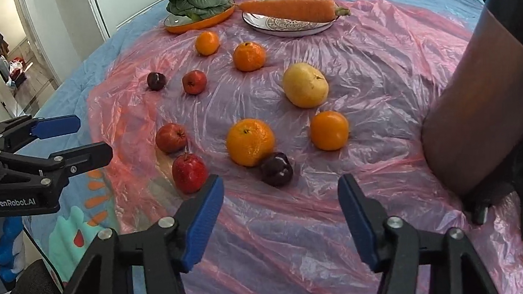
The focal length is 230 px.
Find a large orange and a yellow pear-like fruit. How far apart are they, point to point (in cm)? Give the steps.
Large orange: at (251, 138), depth ≈ 19.9 cm
Yellow pear-like fruit: at (306, 89), depth ≈ 23.3 cm
Difference in the image plane ≈ 7.2 cm
Depth difference = 23.3 - 19.9 = 3.4 cm
Distance = sqrt(difference in the image plane^2 + depth difference^2) = sqrt(7.2^2 + 3.4^2) = 8.0 cm
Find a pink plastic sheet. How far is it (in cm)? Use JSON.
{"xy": [282, 268], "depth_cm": 13.8}
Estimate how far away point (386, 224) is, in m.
0.07
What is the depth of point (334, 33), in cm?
35.3
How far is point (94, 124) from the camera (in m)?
0.22
